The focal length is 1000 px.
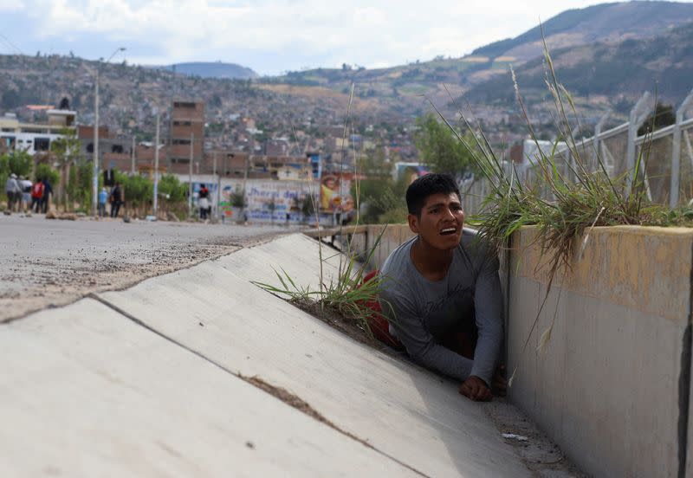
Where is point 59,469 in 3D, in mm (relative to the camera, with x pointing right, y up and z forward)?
(-628, -505, 2188)

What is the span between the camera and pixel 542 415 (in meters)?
5.22

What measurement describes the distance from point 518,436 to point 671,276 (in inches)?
77.3

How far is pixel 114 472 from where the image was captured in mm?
2285

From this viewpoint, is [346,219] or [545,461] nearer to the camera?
[545,461]

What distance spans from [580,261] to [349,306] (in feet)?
8.52

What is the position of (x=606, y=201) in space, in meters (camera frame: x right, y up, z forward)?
(1.27, 0.18, 4.89)

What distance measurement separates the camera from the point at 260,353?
4.35m

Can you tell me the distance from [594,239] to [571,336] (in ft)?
1.74

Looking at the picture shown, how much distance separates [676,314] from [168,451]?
1.74 metres

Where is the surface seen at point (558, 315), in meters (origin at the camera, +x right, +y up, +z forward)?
(1.04, -0.38, 4.92)

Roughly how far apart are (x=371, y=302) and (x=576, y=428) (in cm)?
262

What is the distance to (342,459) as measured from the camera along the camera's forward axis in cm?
325

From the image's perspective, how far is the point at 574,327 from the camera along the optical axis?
4578 mm

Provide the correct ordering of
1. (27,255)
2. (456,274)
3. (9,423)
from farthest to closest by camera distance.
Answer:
(27,255) → (456,274) → (9,423)

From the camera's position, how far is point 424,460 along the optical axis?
3.86 metres

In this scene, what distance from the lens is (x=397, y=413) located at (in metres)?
4.53

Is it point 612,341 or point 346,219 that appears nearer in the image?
point 612,341

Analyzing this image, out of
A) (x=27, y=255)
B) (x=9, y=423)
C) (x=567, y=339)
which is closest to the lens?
(x=9, y=423)

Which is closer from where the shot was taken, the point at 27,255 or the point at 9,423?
the point at 9,423

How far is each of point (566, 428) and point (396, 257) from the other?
92.1 inches

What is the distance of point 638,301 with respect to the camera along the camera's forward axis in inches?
145

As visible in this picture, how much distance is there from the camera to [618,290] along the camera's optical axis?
3928mm
